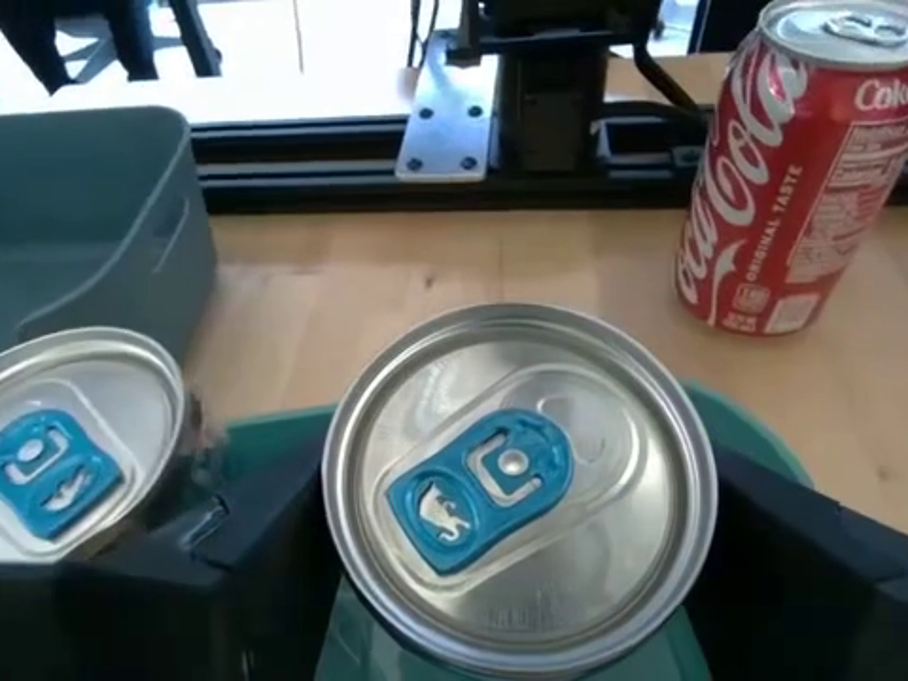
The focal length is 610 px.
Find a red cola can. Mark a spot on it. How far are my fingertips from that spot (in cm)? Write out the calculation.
Where the fingertips would meet: at (482, 453), depth ≈ 11.0 cm
Red cola can: at (799, 159), depth ≈ 20.0 cm
Forward = object depth - fingertip depth = 20.0 - 11.0 = 9.0 cm
Right of the fingertips ≈ 11.3 cm
Down from the fingertips ≈ -8.1 cm
Distance = √(forward² + right² + down²) = √(9.0² + 11.3² + (-8.1)²) = 16.6 cm
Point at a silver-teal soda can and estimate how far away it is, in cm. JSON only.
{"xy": [515, 481], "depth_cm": 8.0}
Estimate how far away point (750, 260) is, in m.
0.23
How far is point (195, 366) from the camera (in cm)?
29.0
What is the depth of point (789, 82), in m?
0.19
